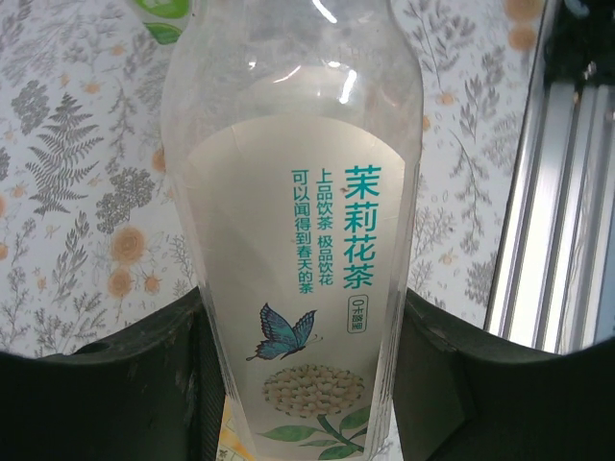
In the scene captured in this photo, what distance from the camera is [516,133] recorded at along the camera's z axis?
380 mm

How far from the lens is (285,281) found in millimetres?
83

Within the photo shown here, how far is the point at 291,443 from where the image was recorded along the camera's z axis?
0.12 metres

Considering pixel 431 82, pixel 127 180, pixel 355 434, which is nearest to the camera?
pixel 355 434

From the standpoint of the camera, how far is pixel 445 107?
0.40 meters

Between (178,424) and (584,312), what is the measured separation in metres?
0.39

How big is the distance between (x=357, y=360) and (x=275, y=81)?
2.83 inches

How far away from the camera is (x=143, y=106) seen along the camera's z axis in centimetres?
45.2

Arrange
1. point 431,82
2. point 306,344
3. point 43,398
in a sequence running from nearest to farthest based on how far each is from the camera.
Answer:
point 43,398 → point 306,344 → point 431,82

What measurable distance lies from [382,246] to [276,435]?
7.9 centimetres

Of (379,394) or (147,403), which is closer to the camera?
(147,403)

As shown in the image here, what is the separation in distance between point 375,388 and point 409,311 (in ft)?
0.09

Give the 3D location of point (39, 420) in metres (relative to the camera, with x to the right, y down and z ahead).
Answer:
(-0.031, 0.022, 0.043)

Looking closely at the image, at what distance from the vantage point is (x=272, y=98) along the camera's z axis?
66 mm

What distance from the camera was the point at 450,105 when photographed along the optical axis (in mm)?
396

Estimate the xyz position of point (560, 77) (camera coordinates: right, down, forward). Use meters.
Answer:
(0.262, -0.157, 0.380)

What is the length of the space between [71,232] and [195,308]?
41.2 centimetres

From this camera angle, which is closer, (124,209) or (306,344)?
(306,344)

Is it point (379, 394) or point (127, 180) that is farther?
point (127, 180)

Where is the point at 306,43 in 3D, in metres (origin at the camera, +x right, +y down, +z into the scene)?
(0.000, -0.035, 0.069)

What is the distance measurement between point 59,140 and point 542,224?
55.2 centimetres

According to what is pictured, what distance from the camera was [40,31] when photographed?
0.50 m

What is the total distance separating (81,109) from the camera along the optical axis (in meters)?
0.46
